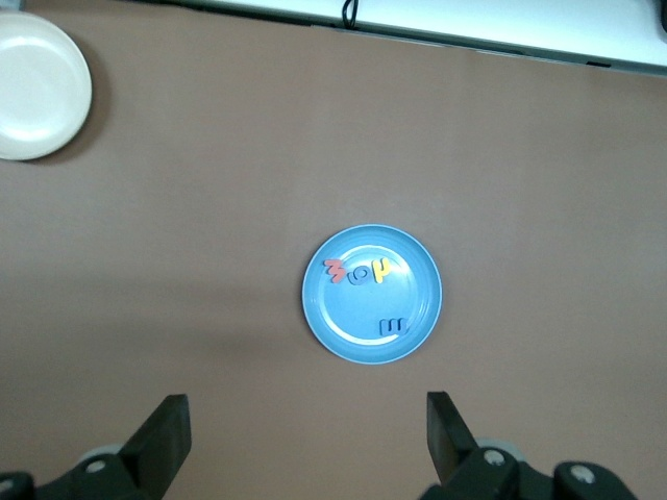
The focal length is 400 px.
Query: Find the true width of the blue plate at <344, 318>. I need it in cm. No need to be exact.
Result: 20 cm.
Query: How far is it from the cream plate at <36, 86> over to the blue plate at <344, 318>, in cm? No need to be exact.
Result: 54 cm.
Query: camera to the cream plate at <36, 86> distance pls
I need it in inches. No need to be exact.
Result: 22 in.
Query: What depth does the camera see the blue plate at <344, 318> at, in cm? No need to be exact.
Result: 58 cm.
